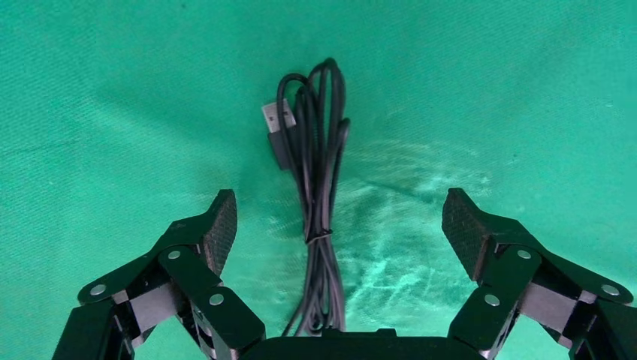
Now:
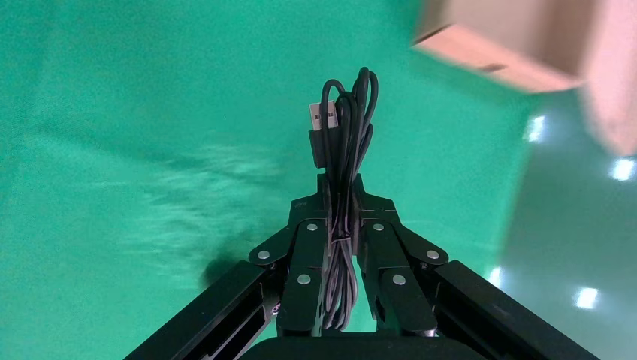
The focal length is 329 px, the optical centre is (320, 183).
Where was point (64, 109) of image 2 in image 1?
[140, 61]
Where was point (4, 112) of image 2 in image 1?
[43, 65]
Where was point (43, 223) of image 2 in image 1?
[116, 256]
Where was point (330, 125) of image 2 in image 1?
moved
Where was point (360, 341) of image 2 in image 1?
on the gripper
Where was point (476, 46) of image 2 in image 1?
out of view
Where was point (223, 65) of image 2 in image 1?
out of view
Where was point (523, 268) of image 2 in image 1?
out of view
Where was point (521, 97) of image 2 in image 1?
out of view
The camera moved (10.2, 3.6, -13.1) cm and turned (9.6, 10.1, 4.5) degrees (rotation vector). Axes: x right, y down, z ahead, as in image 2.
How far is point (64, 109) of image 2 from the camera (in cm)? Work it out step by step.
In image 1: (140, 61)
Lens distortion: small
Without the rotation = (140, 61) rotated by (-9.6, -10.1, -4.5) degrees = (59, 127)
Disparity in y = 127 - 109 = 18 px
Pixels from centre = 127 - 183 = -56 px
Depth = (focal length × move down - pixels from centre × move ahead) / disparity = (329 × 3.6 - (-56) × (-13.1)) / 18 = (1184.4 - 733.6) / 18 = 450.8 / 18 = 25.0 cm
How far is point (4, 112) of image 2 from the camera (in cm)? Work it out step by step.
In image 1: (43, 65)
Lens distortion: small
Without the rotation = (43, 65) rotated by (-9.6, -10.1, -4.5) degrees = (-66, 135)
Disparity in x = -66 - 4 = -70 px
Pixels from centre = -66 - 320 = -386 px
Depth = (focal length × move right - pixels from centre × move ahead) / disparity = (329 × 10.2 - (-386) × (-13.1)) / (-70) = (3355.8 - 5056.6) / (-70) = -1700.8 / (-70) = 24.3 cm
